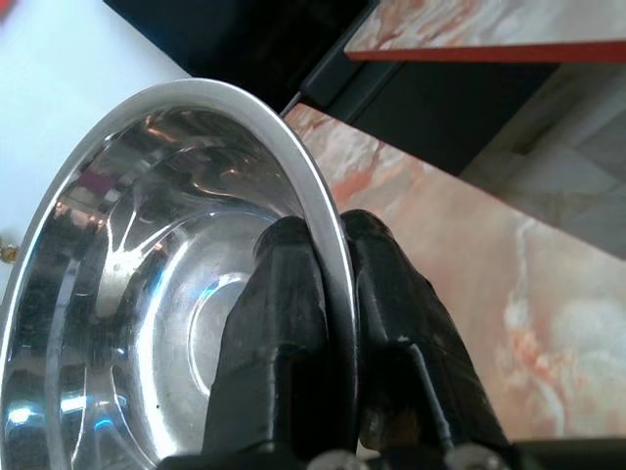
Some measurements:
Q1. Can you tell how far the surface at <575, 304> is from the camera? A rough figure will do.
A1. Approx. 6 in.

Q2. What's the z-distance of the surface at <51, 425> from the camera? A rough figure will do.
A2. Approx. 5 in.

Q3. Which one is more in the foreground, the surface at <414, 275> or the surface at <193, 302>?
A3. The surface at <414, 275>.

